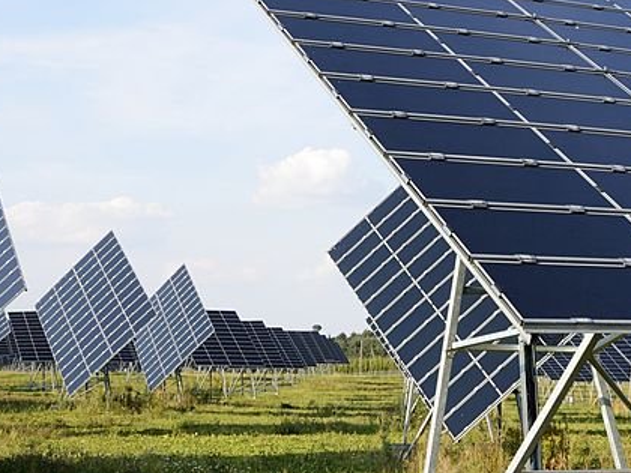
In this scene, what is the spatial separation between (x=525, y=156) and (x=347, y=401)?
141ft

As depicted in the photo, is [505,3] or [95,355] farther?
[95,355]

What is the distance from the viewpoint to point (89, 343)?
4529 cm

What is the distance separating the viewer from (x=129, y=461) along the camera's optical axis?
78.6 ft

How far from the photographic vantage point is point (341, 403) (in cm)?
5045

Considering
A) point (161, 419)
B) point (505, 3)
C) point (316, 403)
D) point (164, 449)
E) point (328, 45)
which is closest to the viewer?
point (328, 45)

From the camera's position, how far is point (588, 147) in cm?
993

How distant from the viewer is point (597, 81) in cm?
1179

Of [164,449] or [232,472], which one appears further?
[164,449]

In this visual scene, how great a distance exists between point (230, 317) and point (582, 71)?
56389 millimetres

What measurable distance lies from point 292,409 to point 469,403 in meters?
24.8

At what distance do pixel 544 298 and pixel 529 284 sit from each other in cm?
21

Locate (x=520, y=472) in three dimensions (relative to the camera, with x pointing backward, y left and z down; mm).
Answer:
(-8288, -1498, 1729)

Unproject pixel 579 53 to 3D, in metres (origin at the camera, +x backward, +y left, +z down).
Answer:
(-12.51, -2.93, -2.05)

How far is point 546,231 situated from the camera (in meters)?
8.28

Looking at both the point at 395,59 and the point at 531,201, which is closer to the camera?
the point at 531,201

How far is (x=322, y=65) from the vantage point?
33.1ft

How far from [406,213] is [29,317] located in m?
57.2

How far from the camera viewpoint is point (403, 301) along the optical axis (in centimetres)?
2530

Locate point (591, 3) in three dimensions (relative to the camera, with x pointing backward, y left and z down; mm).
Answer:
(-15008, -3676, -3127)

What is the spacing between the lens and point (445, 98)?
33.4ft

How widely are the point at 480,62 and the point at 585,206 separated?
2981mm

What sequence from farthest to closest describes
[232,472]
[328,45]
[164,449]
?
[164,449] → [232,472] → [328,45]
